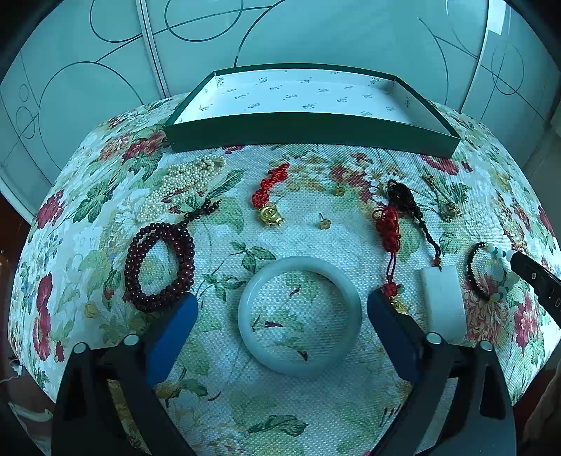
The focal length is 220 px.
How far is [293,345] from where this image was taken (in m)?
0.110

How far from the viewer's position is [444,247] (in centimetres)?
13.8

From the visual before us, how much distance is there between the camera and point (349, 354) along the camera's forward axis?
0.345 feet

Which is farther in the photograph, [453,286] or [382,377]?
[453,286]

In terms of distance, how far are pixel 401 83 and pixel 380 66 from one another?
0.288 ft

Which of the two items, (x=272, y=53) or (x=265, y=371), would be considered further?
(x=272, y=53)

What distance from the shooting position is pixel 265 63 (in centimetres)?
31.9

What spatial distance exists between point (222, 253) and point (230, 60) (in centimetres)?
39.3

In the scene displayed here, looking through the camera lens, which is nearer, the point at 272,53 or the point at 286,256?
the point at 286,256

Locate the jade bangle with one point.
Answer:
(300, 316)

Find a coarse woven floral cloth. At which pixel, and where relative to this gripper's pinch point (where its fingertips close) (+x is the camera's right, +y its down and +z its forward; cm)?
(316, 403), offset (1.8, 5.9, -4.0)

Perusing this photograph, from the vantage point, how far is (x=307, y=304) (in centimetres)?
12.3

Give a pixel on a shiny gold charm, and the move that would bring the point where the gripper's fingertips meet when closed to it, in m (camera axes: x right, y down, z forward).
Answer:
[270,215], offset (-0.009, -0.048, 0.020)

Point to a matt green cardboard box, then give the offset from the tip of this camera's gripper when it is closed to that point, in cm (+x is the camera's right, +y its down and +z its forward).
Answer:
(309, 135), offset (2.5, -13.1, 6.2)

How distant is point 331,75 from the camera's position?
29.2cm

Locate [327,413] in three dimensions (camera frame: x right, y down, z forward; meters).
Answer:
(0.025, 0.099, 0.087)

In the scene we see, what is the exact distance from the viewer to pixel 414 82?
1.053ft

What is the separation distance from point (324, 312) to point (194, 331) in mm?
80

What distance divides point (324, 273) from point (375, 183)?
0.098 meters

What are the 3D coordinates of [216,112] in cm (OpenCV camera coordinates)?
(-9.1, -16.6, 24.9)

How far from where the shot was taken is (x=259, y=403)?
9.2 cm
